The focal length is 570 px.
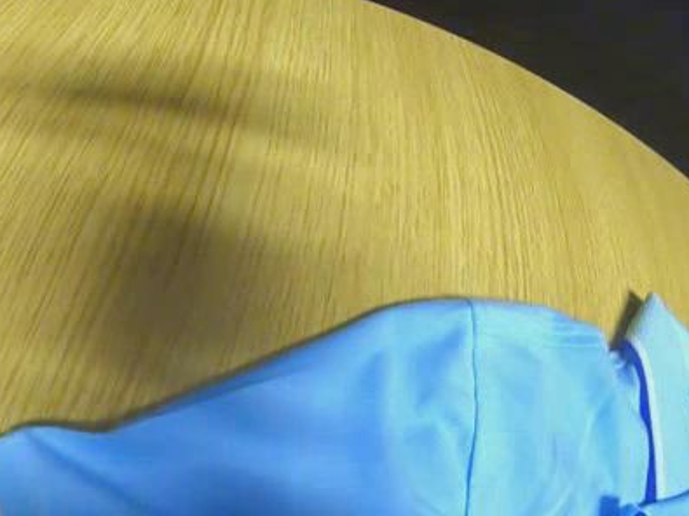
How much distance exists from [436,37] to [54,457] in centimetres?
31.8

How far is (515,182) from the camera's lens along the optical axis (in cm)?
26.7

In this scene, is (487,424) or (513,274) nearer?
(487,424)

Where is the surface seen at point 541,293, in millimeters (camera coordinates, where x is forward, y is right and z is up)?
(233, 87, -11)

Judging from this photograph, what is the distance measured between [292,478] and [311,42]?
0.742 feet

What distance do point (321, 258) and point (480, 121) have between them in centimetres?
14.8

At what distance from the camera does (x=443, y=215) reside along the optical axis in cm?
23.1

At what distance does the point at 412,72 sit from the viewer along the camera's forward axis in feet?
0.93

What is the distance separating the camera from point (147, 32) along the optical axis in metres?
0.23

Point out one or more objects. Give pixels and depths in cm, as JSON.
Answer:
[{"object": "light blue polo shirt", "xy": [463, 494], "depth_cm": 16.3}]

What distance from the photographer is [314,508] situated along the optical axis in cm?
14.3

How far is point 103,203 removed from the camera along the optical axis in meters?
0.17

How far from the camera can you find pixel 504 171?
0.27m

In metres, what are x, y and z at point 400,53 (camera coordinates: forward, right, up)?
(0.289, 0.042, 0.126)

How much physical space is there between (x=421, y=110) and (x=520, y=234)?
0.08 m

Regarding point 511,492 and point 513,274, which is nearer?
point 511,492

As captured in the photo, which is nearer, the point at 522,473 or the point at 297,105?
the point at 522,473

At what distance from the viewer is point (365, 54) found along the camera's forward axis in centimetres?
27.6
